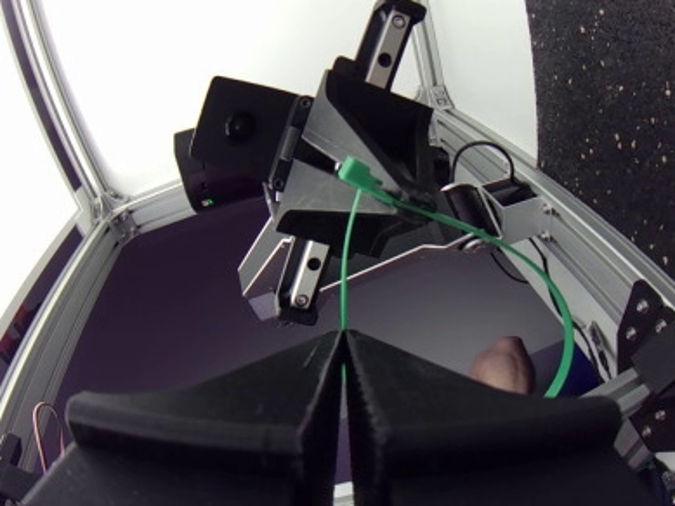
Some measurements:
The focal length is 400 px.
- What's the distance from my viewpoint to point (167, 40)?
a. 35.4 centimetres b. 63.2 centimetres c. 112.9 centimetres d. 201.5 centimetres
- b. 63.2 centimetres
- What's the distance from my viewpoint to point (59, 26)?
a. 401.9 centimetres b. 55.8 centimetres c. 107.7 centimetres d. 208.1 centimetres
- b. 55.8 centimetres
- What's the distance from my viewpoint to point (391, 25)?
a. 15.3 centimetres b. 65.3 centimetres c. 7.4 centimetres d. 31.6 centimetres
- a. 15.3 centimetres
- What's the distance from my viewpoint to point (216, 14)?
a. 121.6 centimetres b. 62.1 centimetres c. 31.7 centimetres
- b. 62.1 centimetres
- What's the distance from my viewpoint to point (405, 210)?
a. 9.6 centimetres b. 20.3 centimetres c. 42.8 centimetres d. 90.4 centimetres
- a. 9.6 centimetres
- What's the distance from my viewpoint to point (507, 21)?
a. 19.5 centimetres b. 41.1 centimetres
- b. 41.1 centimetres
